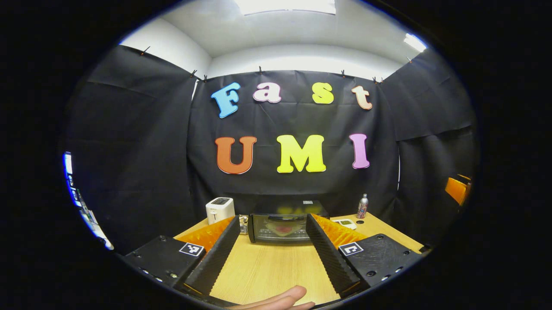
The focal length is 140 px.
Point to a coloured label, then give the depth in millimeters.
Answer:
[362,206], 624 millimeters

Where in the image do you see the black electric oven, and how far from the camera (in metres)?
[282,221], 0.491 metres

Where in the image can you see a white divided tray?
(346,222)

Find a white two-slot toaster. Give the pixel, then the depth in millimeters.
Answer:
(220, 209), 613 millimeters

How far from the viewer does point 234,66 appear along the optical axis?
1.190 metres

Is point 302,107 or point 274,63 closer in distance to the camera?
point 302,107

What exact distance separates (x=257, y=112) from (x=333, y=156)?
647mm

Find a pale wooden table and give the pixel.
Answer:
[276, 271]

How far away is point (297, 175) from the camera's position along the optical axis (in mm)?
885

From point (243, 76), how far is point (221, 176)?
96.3 cm

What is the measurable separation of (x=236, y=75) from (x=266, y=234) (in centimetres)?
132.1

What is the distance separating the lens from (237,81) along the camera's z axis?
98.7 cm

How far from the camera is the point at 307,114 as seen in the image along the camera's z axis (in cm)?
94.0

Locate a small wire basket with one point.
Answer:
(244, 224)

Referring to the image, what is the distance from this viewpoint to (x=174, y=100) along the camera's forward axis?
2.408ft

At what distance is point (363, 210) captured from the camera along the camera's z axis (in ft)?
2.036

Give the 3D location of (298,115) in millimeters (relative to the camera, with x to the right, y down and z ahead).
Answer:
(176, -350, 944)

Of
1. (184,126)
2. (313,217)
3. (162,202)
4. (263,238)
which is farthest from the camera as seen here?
(184,126)

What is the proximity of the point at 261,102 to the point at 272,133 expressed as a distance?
0.290m

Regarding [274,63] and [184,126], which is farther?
[274,63]

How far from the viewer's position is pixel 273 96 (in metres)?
0.967

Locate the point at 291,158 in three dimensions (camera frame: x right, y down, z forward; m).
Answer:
(0.113, 0.004, 0.908)

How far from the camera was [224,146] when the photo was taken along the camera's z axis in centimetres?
93.1
